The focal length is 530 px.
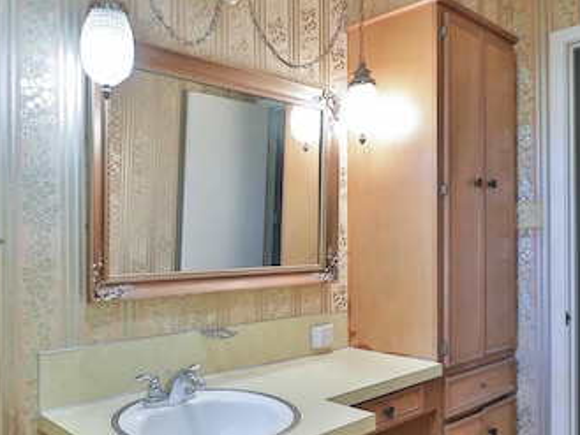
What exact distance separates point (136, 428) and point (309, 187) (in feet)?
3.72

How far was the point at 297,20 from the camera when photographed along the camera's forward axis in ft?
6.98

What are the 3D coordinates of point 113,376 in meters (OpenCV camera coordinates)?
(-0.52, 0.46, 1.49)

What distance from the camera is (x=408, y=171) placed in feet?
6.95

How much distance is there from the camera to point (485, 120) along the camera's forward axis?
92.0 inches

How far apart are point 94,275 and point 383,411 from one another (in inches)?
41.2

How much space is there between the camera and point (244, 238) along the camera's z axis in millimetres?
1881

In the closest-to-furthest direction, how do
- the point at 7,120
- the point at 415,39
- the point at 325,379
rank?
the point at 7,120 → the point at 325,379 → the point at 415,39

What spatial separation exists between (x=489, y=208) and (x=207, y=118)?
128 cm

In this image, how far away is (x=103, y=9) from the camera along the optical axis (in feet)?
4.56

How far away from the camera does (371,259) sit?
2223 millimetres

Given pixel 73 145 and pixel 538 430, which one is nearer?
pixel 73 145

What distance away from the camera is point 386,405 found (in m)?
1.81

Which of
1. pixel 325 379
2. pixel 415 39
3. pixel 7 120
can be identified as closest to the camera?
pixel 7 120

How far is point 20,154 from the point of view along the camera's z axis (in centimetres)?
134

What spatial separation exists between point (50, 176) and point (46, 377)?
0.55 metres

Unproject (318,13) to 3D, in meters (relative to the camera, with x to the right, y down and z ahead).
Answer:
(0.10, -0.83, 2.22)

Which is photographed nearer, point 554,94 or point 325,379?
point 325,379

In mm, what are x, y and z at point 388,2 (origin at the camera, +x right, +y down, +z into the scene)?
(390, -872, 2249)

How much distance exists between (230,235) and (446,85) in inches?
39.9

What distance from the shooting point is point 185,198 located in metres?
1.71

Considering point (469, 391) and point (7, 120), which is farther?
point (469, 391)

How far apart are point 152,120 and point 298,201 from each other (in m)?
0.69
